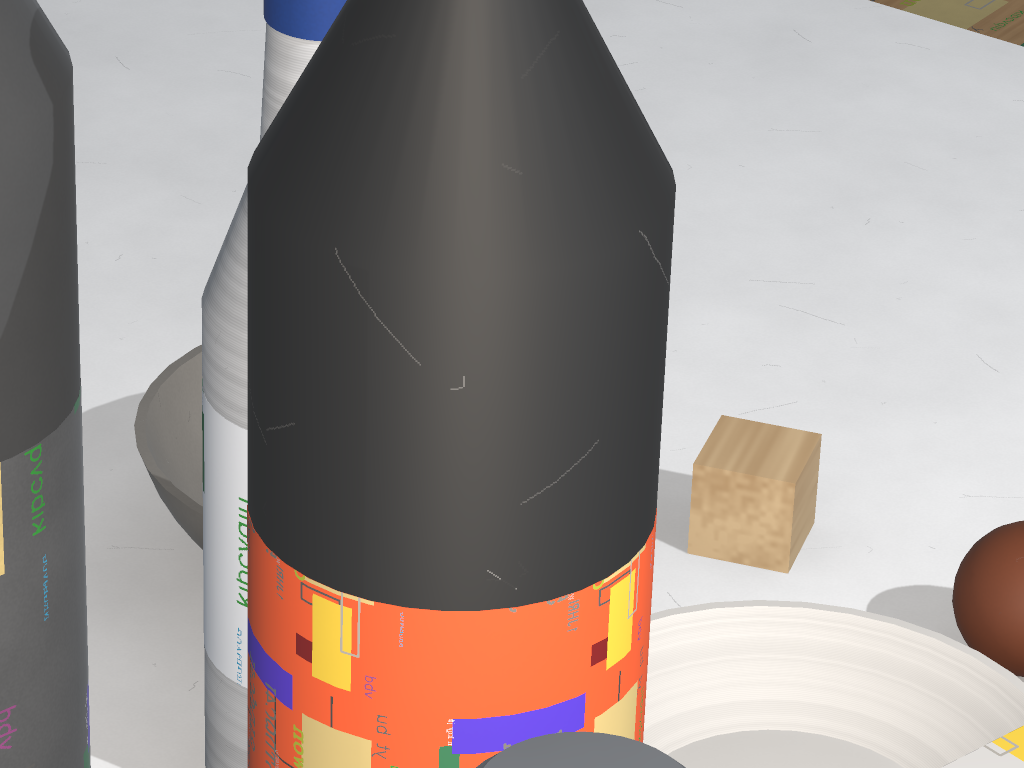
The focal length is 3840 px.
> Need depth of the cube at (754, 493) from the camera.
1.089 m.
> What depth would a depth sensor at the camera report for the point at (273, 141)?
0.778 m.
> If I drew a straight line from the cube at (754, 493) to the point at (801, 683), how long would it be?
0.078 m.
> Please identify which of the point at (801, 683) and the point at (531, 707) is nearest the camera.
The point at (531, 707).
